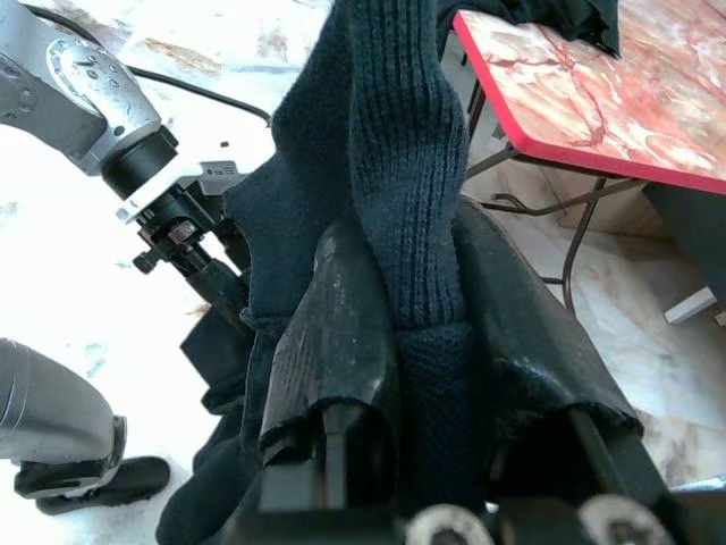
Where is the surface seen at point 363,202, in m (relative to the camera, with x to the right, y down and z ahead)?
(0.000, -0.010, 0.072)

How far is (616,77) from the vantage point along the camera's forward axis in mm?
645

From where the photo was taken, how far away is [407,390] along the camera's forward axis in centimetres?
6.1

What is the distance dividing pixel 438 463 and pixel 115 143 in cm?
26.1

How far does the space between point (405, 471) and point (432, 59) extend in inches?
2.29

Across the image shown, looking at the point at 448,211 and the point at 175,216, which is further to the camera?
the point at 175,216

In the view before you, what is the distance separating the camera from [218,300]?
0.267m

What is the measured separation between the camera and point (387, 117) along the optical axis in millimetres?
66

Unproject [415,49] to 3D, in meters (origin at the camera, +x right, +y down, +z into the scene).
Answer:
(0.007, -0.030, 0.063)

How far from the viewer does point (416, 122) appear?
66 millimetres

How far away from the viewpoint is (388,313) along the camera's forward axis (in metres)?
0.062

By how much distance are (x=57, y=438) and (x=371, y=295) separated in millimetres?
437

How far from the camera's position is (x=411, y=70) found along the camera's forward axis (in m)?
0.063

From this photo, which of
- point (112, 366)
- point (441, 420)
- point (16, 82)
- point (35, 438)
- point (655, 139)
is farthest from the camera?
point (112, 366)

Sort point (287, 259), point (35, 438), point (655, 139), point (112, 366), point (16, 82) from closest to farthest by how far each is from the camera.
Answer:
point (287, 259)
point (16, 82)
point (35, 438)
point (655, 139)
point (112, 366)

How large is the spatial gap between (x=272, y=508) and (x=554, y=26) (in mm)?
794

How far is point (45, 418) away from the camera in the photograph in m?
0.360

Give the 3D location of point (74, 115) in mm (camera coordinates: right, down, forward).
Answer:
(-159, -82, 244)

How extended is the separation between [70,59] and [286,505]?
0.274m

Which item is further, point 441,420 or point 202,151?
point 202,151

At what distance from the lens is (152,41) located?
41.31 inches

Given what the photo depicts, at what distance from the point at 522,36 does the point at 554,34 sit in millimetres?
73
